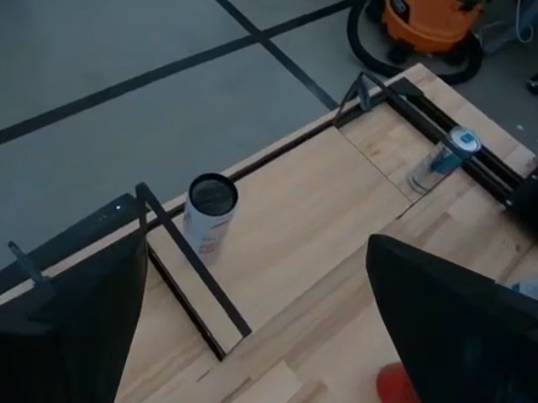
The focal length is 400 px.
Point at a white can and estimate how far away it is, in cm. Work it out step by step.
Pixel: (212, 194)
Opposite edges: (185, 212), (229, 223)
Size in the image = √((229 - 185)² + (223 - 212)²) = 45 px
True size ≈ 5.0 cm
Depth = focal length · true size / size in the image = 400 · 5.0 / 45 = 44.4 cm
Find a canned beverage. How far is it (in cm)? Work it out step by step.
Pixel: (443, 160)
Opposite edges: (415, 190), (472, 133)
Size in the image = √((472 - 415)² + (190 - 133)²) = 81 px
True size ≈ 14.2 cm
Depth = focal length · true size / size in the image = 400 · 14.2 / 81 = 70.1 cm
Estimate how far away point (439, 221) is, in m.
0.719
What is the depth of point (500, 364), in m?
0.063
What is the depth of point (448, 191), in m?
0.762
